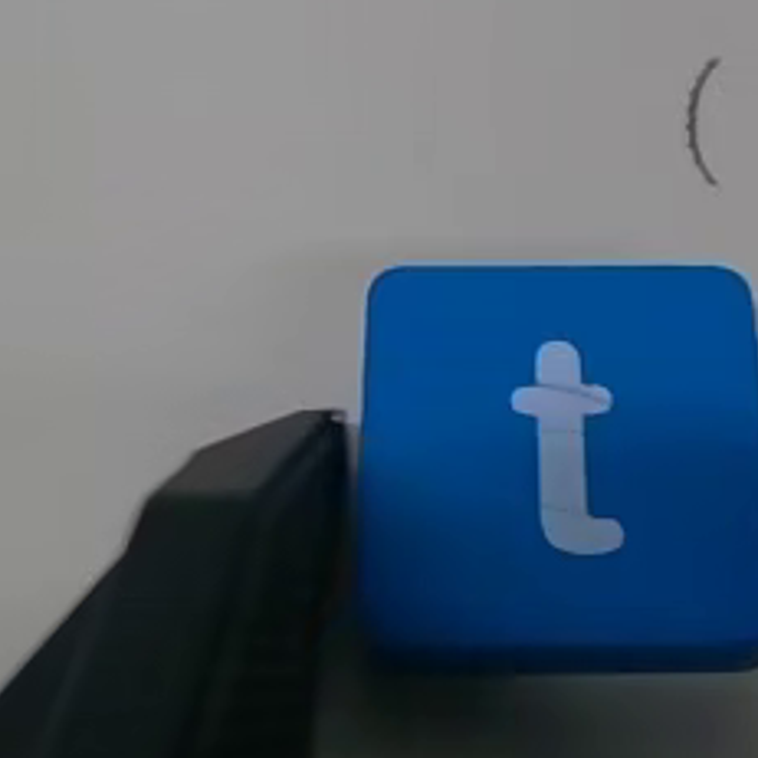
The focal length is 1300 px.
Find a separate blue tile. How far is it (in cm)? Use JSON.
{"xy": [569, 493], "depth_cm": 10.1}
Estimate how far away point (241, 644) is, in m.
0.070
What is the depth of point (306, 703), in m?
0.091
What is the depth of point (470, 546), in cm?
9.9
